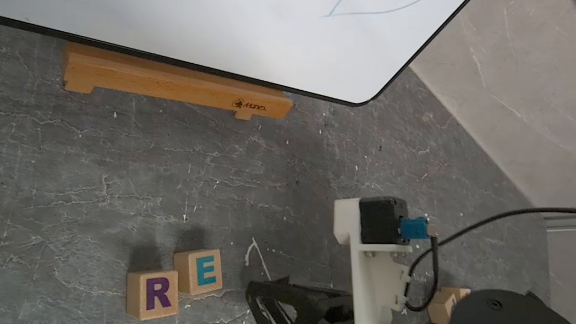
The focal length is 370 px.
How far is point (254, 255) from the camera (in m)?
0.359
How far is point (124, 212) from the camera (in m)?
0.294
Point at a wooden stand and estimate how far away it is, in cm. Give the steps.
Pixel: (177, 82)
Opposite edges: (64, 65), (285, 115)
Size in the image = sqrt((285 - 64)**2 + (115 - 65)**2) = 227 px
Real size ~ 18.8 cm
Distance = focal length * real size / size in the image = 370 * 18.8 / 227 = 30.6 cm
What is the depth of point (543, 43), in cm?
53.5
